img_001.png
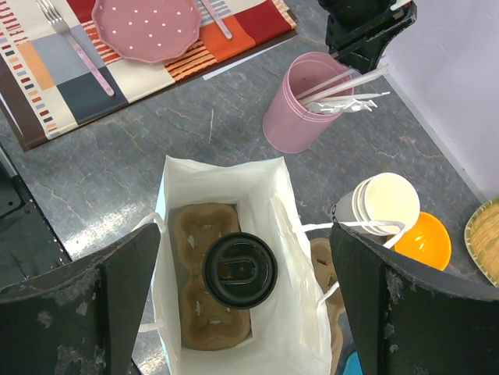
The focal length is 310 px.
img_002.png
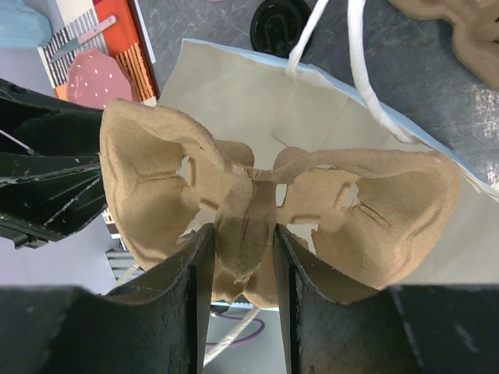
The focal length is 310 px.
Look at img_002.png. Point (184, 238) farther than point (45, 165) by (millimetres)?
Roughly 44 millimeters.
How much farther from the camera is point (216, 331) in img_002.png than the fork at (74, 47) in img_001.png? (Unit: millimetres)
122 millimeters.
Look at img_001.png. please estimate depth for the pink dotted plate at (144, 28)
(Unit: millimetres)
Roughly 576 millimeters.
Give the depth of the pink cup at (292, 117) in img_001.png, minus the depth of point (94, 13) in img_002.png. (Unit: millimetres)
-92 millimeters.
